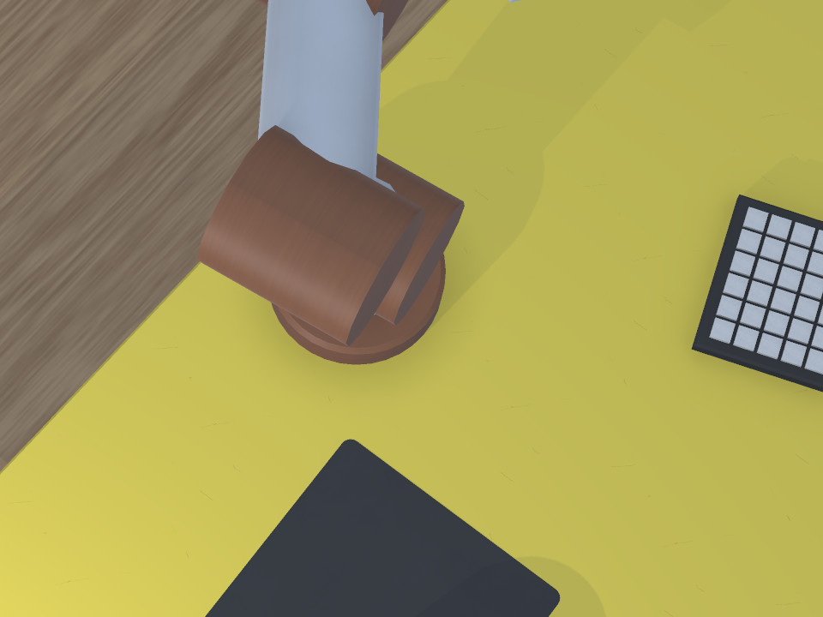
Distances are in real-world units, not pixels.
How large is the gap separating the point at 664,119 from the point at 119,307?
0.91m

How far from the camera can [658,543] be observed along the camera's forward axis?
6.576 feet

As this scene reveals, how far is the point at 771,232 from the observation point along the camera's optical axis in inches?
81.37

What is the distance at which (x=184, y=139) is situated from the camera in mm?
2906

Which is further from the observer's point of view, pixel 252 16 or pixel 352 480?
pixel 252 16

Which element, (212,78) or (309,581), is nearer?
(309,581)

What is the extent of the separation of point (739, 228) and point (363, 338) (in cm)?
31.0

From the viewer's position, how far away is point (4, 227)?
112.71 inches

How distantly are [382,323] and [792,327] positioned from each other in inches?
12.41

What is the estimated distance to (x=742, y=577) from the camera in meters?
2.00

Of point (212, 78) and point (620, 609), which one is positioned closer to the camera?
point (620, 609)

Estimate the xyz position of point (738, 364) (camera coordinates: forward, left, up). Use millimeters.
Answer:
(2048, -250, -43)

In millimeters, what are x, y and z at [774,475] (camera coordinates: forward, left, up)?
(2026, -275, -126)

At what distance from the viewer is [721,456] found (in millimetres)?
2028

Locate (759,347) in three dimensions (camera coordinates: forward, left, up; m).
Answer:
(2.038, -0.265, -0.030)

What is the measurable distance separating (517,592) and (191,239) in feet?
3.22

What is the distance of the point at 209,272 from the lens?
80.58 inches

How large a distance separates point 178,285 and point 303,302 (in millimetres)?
361

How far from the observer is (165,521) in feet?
6.52

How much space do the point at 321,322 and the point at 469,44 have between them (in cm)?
47.6

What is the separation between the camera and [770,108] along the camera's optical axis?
2.12 m
